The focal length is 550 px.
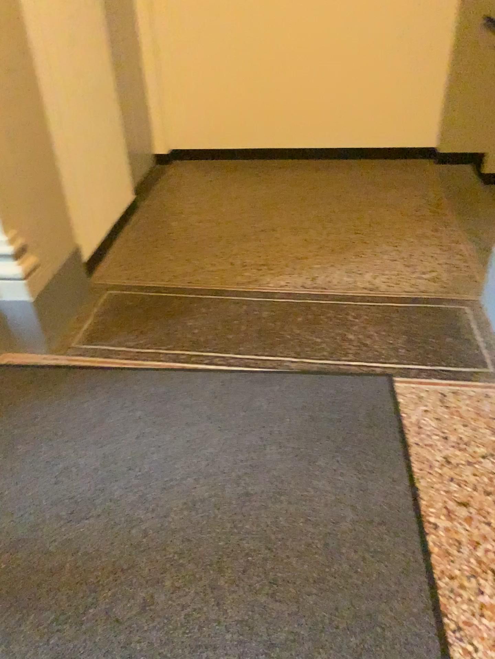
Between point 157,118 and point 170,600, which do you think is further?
point 157,118

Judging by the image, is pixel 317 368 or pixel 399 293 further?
pixel 399 293

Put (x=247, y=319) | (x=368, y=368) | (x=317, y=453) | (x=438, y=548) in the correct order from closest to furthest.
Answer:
(x=438, y=548), (x=317, y=453), (x=368, y=368), (x=247, y=319)

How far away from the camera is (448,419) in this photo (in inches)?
79.2

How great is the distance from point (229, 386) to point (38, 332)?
2.91 feet

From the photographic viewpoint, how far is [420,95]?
165 inches

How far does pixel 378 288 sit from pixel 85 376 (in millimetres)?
1514

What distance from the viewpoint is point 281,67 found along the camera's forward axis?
4199 mm

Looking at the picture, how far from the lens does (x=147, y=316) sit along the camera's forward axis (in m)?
2.68

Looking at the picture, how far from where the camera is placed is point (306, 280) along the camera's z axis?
9.58 ft

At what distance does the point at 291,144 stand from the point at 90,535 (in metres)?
3.65

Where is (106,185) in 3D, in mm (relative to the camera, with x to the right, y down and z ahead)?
(-882, -860, 3438)

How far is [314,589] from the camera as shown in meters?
1.49

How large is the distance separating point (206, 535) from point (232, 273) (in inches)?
64.8

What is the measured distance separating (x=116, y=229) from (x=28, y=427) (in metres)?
1.81

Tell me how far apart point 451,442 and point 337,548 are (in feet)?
1.98

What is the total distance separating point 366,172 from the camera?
427 cm

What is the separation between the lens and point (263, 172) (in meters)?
4.35

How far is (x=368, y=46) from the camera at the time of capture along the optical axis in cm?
407

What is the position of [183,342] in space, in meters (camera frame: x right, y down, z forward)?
(-0.29, 0.09, 2.48)

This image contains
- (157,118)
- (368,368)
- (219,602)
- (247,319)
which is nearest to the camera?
(219,602)

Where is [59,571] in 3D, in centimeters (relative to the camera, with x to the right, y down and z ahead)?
(-53, 71, 157)
